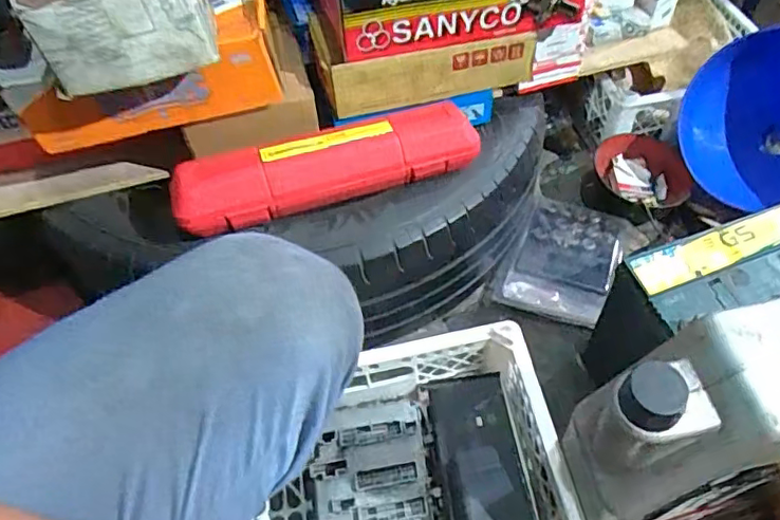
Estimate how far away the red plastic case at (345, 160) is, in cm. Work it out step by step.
Endpoints: (171, 204), (480, 134)
Real size ~ 31.8 cm
Size in pixels = sqrt((480 - 171)**2 + (204 - 134)**2) = 317 px
Focal length ~ 600 px
Distance = focal length * real size / size in pixels = 600 * 31.8 / 317 = 60.2 cm
